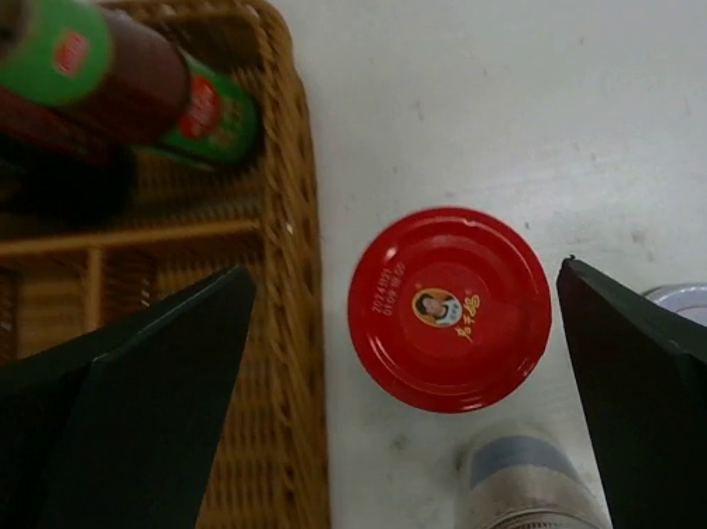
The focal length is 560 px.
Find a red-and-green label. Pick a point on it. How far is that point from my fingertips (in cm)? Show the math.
Where the fingertips would meet: pixel (403, 276), depth: about 14.9 cm
Red-and-green label: pixel (58, 62), depth: about 18.5 cm
Forward = object depth - fingertip depth = 18.5 - 14.9 = 3.6 cm
Right of the fingertips: about -11.8 cm
Down from the fingertips: about -6.7 cm
Total distance = sqrt(forward^2 + right^2 + down^2) = sqrt(3.6^2 + (-11.8)^2 + (-6.7)^2) = 14.0 cm
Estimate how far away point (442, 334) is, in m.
0.177
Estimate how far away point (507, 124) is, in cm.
32.7
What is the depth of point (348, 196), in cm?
32.6
